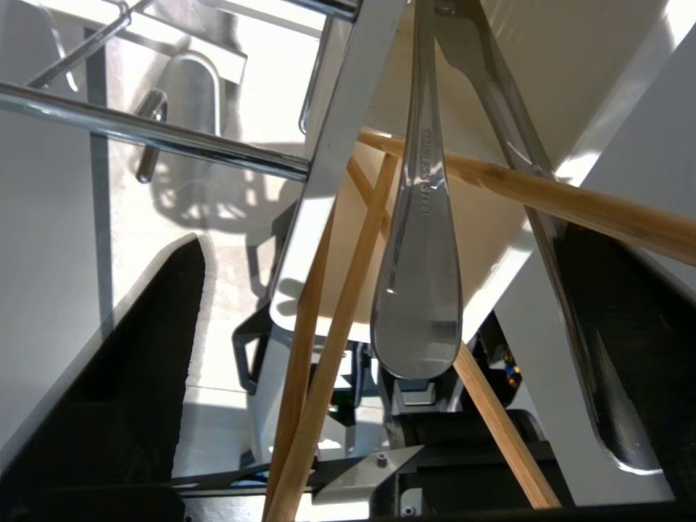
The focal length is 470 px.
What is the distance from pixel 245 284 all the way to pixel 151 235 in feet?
0.64

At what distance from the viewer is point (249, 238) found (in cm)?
85.6

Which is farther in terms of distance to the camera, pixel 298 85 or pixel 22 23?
pixel 298 85

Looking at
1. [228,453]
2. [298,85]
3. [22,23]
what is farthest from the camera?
[228,453]

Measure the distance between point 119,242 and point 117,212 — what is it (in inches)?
2.61

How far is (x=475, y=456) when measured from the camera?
1.494ft

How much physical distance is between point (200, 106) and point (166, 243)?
0.926 feet

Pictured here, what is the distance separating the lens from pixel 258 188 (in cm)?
79.0

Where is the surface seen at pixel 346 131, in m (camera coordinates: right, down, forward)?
(-0.001, -0.032, 0.115)

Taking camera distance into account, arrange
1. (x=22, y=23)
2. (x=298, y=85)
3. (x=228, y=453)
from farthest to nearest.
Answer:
(x=228, y=453) → (x=298, y=85) → (x=22, y=23)

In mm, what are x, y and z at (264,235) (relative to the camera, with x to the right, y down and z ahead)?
(-154, -45, 855)

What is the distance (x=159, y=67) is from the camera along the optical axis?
2.141 feet

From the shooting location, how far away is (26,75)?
407mm

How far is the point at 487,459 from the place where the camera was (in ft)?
1.47

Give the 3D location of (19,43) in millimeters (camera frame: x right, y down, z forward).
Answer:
(-270, -179, 386)

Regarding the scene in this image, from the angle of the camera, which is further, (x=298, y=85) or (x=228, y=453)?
(x=228, y=453)

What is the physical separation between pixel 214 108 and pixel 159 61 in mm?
92

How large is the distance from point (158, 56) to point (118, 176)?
0.22m

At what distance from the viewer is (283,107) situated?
2.303 ft

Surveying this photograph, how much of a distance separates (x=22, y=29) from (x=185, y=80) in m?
0.30

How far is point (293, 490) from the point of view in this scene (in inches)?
4.87

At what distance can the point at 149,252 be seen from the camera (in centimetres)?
86.5
